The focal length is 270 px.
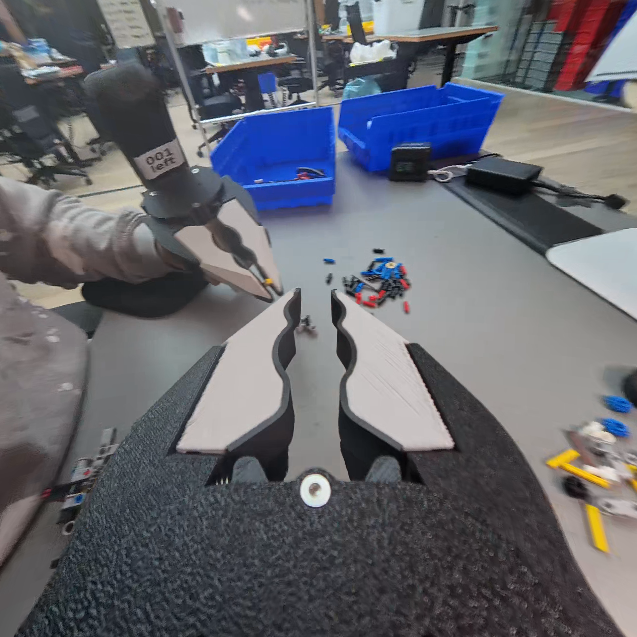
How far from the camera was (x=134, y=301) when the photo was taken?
13.50 inches

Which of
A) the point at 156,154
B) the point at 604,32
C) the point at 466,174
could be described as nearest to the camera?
the point at 156,154

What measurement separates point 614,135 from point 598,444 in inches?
147.04

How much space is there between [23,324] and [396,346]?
367 mm

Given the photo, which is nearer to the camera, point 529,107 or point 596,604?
point 596,604

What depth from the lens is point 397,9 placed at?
316.8 centimetres

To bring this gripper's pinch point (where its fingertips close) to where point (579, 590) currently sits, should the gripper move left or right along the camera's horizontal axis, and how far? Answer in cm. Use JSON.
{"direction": "right", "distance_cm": 4.2}

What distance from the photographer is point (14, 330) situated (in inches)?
10.05

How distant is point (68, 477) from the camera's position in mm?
220

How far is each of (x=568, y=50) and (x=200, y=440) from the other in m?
5.793

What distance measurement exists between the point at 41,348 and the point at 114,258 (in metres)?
0.121

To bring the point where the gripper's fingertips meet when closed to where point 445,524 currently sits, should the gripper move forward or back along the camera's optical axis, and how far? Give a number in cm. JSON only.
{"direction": "back", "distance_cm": 10.5}

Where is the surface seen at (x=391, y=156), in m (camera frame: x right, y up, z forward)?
(0.141, 0.313, 0.518)

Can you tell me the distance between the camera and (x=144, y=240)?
1.041ft

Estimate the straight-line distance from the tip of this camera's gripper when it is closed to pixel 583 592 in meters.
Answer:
0.131

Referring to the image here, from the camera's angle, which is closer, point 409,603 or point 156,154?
point 409,603

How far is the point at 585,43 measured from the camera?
127.94 inches

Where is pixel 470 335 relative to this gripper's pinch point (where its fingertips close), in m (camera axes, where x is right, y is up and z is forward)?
(0.157, -0.032, 0.123)

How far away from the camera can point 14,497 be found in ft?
0.638

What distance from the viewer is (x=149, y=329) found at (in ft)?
1.076

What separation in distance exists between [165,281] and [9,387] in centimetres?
17.8

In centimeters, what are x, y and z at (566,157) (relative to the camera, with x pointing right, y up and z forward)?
(200.9, 130.8, 216.5)

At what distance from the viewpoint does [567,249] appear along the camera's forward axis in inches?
13.63

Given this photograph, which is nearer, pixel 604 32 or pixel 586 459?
pixel 586 459

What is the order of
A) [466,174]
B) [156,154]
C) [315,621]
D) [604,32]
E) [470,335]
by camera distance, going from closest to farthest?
[315,621] < [156,154] < [470,335] < [466,174] < [604,32]

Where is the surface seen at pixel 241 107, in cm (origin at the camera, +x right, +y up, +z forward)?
(-80.8, 220.4, 278.9)

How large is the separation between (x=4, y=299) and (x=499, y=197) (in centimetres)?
67.3
